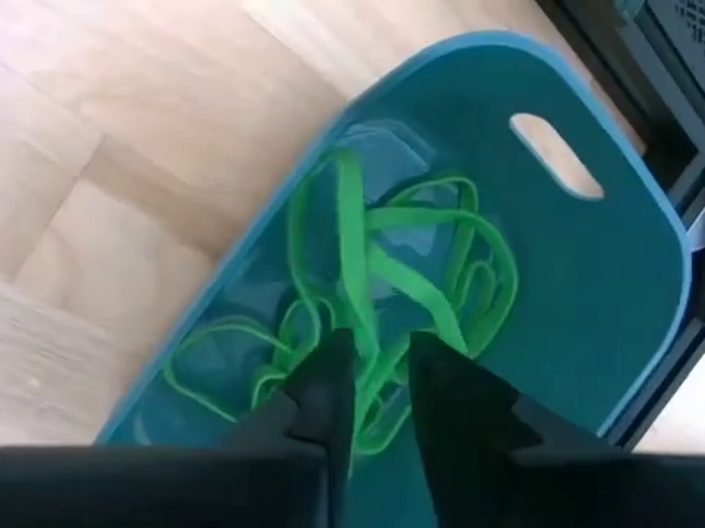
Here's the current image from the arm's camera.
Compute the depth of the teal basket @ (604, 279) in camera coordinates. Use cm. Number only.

13.8

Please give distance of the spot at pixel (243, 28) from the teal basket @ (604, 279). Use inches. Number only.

4.8

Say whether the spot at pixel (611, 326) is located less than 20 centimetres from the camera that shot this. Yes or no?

yes

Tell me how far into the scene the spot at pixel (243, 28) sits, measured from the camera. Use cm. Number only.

12.5

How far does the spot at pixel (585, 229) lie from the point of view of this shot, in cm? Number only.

13.6

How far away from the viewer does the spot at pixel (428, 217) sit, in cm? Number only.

14.9

